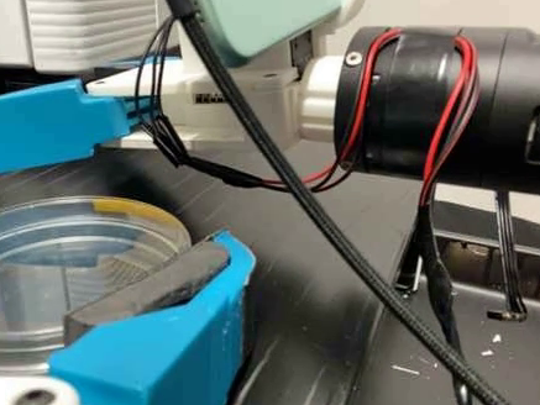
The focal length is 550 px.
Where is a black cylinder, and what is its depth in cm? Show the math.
Position in the image: (514, 146)
Edges: (473, 184), (490, 29)
Size in the image = √((490 - 473)² + (184 - 29)²) = 156 px
Physical size ≈ 4.9 cm
Distance from the camera = focal length · physical size / size in the image = 550 · 4.9 / 156 = 17.3 cm
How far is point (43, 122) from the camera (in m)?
0.231
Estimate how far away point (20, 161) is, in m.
0.235
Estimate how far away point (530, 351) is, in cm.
41.2
